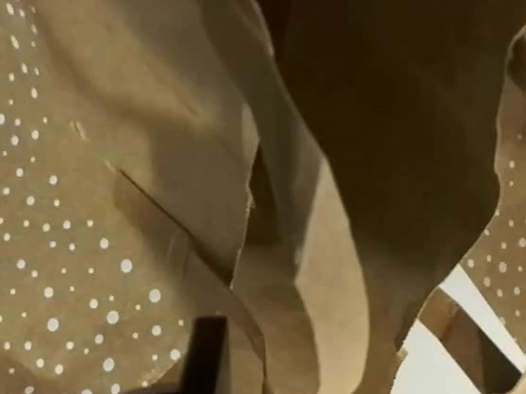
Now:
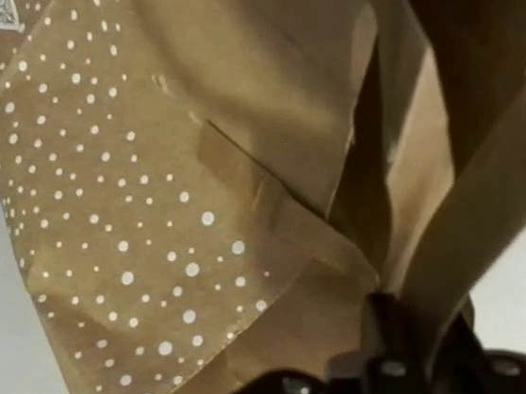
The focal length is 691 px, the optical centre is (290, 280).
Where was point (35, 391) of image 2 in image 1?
out of view
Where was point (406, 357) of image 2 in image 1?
on the gripper
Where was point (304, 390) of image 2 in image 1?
on the gripper
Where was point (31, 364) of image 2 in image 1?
out of view
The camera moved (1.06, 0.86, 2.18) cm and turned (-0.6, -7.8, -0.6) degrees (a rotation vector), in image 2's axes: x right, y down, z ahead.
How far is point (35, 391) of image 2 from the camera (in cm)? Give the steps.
Same point in image 1: out of view, so can't triangulate
Estimated depth ≈ 71.6 cm
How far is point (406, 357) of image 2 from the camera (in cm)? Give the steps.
Same point in image 1: it moves with the camera, so can't triangulate
Estimated depth ≈ 13.5 cm
